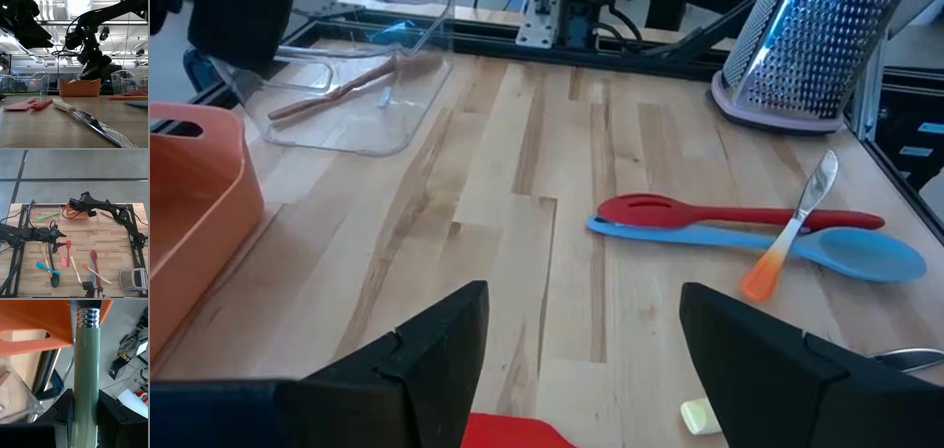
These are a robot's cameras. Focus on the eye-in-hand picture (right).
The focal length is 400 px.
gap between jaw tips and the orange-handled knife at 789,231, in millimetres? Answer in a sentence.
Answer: The gap is 295mm.
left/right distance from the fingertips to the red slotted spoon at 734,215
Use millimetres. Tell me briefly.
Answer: Roughly 152mm right for the red slotted spoon at 734,215.
